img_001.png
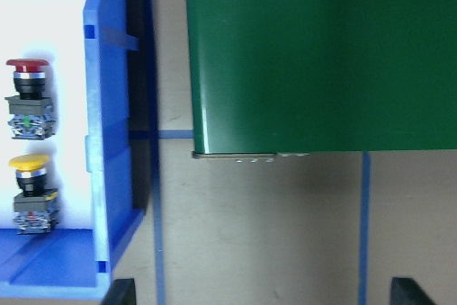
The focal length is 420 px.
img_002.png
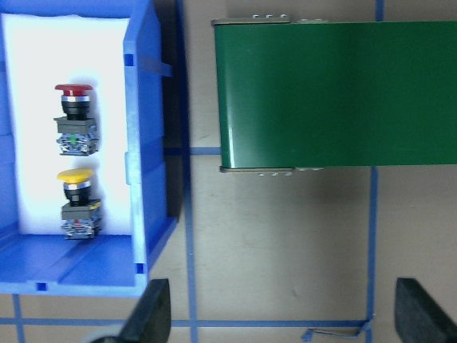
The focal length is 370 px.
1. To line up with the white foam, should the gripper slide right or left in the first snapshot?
Left
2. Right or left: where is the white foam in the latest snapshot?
Left
